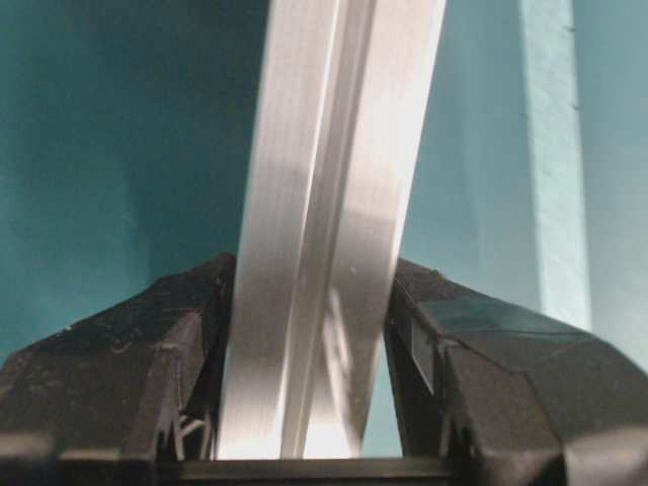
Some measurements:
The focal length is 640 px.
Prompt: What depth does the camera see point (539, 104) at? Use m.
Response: Looks like 0.169 m.

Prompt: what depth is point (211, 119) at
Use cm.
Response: I'd say 17.3 cm.

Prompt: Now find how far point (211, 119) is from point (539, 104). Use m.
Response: My estimate is 0.087 m.

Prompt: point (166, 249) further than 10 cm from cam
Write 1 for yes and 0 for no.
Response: 1

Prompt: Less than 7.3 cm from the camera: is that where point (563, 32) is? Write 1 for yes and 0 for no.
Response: 0

